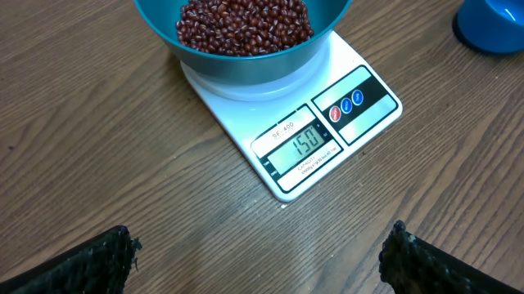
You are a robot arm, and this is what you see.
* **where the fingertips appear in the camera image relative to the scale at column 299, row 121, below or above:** Below
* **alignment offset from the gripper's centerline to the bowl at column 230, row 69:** Left: 2cm, up: 4cm
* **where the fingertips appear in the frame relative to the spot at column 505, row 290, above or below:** Above
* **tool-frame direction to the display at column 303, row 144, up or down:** Down
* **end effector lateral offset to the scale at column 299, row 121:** Right: 3cm
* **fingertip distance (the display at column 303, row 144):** 15cm
